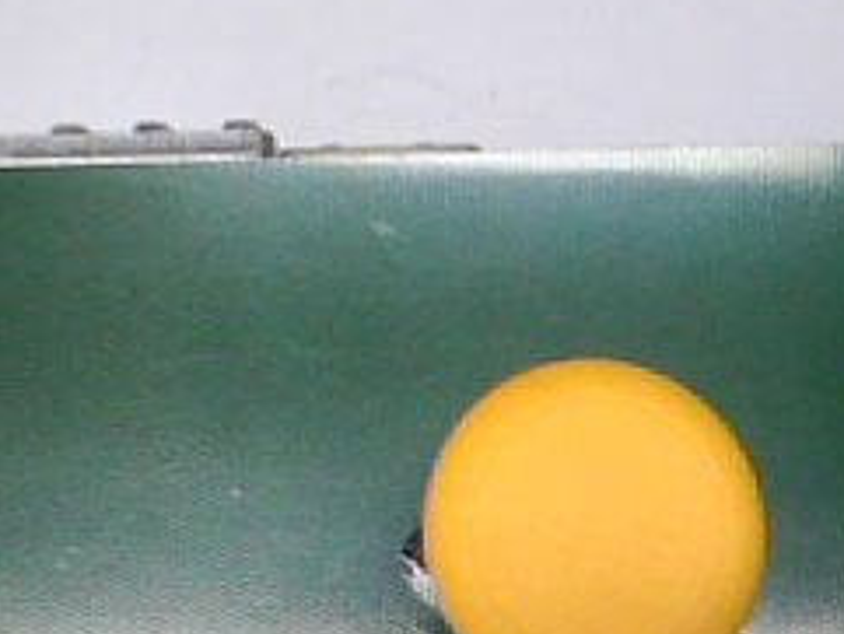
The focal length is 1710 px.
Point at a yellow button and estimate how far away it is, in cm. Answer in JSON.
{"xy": [593, 499], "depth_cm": 16.2}
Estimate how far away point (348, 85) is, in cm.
34.9
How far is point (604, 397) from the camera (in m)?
0.165
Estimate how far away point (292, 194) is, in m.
0.270
